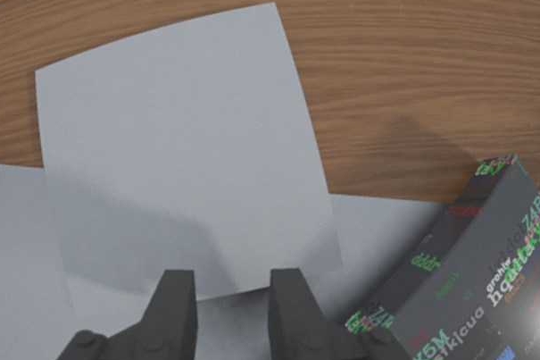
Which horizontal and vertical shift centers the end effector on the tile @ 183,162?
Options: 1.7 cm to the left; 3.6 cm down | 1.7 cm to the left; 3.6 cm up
1.7 cm to the left; 3.6 cm up
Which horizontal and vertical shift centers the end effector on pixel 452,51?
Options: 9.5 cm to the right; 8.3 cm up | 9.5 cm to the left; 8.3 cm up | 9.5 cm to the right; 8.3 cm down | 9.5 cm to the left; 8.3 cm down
9.5 cm to the right; 8.3 cm up
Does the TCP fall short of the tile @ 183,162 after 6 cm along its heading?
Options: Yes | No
No
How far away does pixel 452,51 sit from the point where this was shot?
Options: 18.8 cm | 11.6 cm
11.6 cm
